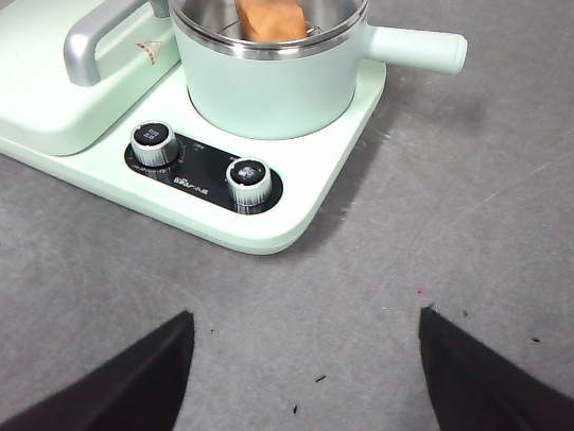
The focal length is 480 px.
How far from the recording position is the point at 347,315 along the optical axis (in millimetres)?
368

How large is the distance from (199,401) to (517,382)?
285 millimetres

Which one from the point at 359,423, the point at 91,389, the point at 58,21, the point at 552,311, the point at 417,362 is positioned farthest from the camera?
the point at 58,21

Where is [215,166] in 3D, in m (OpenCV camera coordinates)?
(-0.056, -0.039, 0.382)

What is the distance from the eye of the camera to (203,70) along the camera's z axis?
36.4cm

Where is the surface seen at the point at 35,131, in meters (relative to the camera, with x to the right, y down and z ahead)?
(-0.191, -0.064, 0.373)

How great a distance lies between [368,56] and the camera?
398mm

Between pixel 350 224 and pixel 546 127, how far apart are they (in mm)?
248

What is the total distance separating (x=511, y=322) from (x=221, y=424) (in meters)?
0.228

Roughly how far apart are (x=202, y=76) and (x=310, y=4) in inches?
5.11

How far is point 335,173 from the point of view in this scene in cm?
39.8

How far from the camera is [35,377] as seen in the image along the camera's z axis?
34.2cm

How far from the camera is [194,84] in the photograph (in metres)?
0.391

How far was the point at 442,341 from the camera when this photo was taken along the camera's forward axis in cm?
10.0

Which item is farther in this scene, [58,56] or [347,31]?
[58,56]

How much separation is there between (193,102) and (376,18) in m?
0.314

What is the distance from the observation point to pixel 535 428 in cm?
7.0

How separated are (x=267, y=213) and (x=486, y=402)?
0.919ft

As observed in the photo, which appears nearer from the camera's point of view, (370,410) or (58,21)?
(370,410)

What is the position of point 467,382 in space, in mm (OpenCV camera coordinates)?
(34, 32, 90)

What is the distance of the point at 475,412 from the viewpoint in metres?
0.088

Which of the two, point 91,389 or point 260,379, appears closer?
point 91,389

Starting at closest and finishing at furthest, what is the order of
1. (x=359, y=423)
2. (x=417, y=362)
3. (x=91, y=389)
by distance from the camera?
1. (x=91, y=389)
2. (x=359, y=423)
3. (x=417, y=362)
